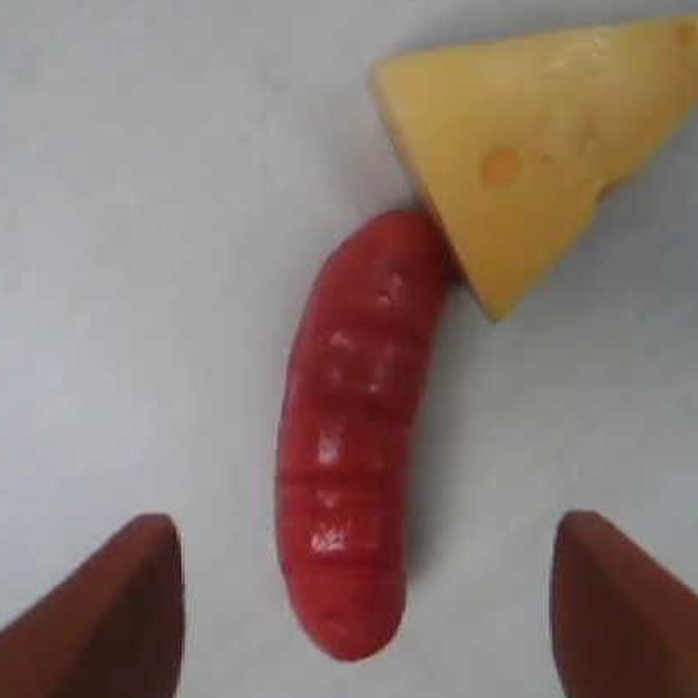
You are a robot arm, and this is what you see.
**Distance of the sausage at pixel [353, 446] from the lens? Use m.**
About 0.161 m.

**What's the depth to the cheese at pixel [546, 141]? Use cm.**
About 14.7 cm.

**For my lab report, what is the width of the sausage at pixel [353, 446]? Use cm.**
About 2.6 cm.

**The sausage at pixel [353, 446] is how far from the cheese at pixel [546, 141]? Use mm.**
About 66 mm.

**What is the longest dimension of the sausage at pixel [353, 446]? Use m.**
About 0.092 m.

